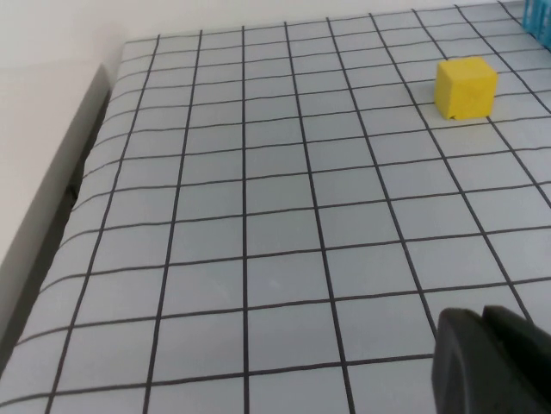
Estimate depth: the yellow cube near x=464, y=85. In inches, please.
16.0 inches, roughly.
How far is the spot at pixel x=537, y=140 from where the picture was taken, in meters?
Looks like 0.396 meters.
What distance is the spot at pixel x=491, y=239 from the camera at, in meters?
I'd say 0.319 meters.
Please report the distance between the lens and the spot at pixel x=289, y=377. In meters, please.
Close to 0.257 meters.
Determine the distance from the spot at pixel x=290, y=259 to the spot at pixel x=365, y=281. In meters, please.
That's roughly 0.048 meters.
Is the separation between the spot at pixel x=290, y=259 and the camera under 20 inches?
yes
